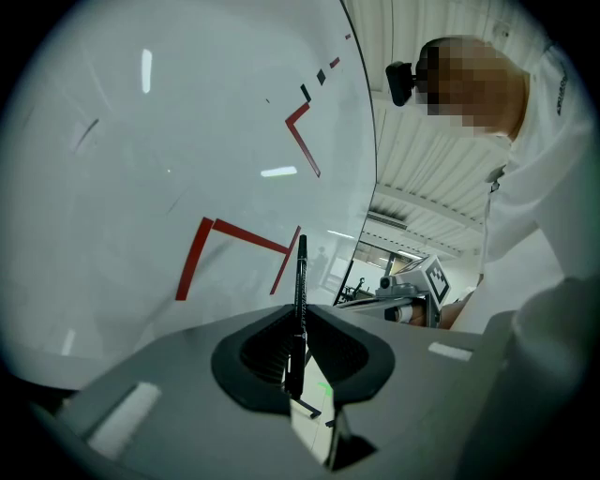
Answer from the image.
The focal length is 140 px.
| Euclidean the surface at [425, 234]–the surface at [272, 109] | 539.2 centimeters |
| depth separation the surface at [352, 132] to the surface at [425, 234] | 336.7 centimeters |
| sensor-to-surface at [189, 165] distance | 8.4 centimeters |
